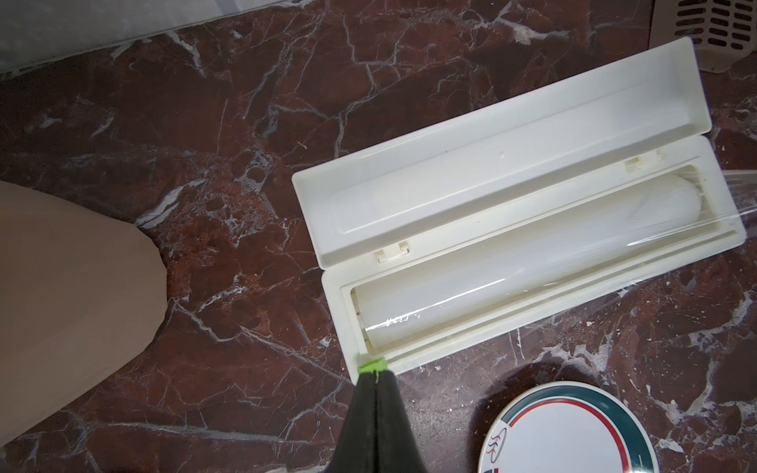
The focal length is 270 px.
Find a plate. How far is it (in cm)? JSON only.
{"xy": [566, 429], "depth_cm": 27.7}
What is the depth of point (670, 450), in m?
0.283
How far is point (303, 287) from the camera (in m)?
0.286
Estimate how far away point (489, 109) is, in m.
0.211
